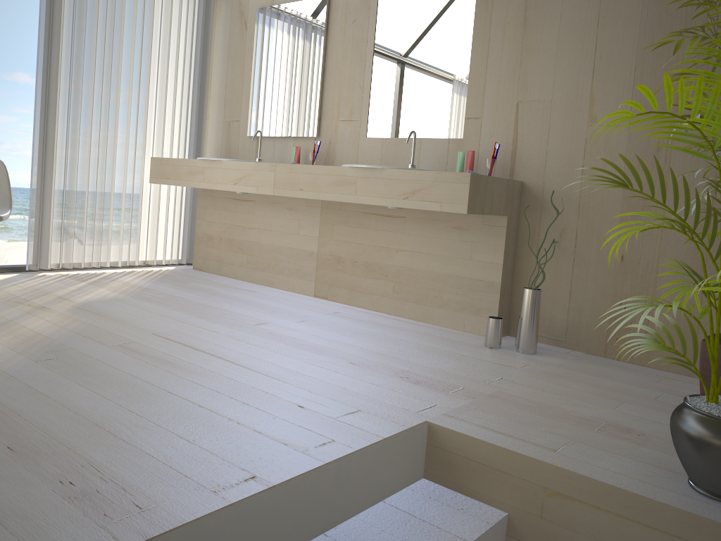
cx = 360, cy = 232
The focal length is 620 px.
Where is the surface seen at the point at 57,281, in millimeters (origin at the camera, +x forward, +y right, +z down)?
(3581, -1742, 278)

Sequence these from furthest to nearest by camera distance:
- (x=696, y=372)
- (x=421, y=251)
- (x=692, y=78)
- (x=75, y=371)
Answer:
(x=421, y=251)
(x=75, y=371)
(x=696, y=372)
(x=692, y=78)

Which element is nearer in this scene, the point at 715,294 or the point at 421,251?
the point at 715,294

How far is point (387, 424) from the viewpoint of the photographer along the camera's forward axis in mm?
1772

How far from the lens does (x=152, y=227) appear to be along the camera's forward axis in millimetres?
4342

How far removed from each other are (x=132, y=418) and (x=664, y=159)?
2.31m

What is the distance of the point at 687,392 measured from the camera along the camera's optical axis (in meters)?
2.37

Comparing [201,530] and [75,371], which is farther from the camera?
[75,371]

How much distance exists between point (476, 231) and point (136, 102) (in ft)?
8.03

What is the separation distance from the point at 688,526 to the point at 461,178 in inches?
63.0

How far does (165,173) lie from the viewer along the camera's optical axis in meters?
4.06

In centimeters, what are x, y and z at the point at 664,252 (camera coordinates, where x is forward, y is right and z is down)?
(268, 130, 8)

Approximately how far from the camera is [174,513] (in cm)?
120

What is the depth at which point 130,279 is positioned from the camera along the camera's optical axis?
387 centimetres

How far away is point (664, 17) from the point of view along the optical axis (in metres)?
2.68

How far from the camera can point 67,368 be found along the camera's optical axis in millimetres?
2027

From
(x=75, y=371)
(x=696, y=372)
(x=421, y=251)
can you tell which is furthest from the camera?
(x=421, y=251)

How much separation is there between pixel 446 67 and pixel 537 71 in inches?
20.6

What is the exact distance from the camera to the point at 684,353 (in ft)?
5.20

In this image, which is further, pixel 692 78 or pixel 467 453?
pixel 467 453

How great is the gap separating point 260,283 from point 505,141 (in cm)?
185

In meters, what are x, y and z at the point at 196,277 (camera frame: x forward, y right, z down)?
(4.17, -1.10, 0.30)

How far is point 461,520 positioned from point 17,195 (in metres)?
13.4
